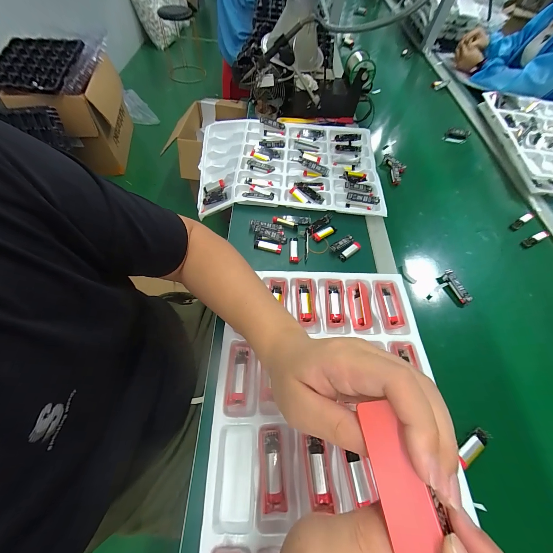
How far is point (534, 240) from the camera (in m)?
0.560
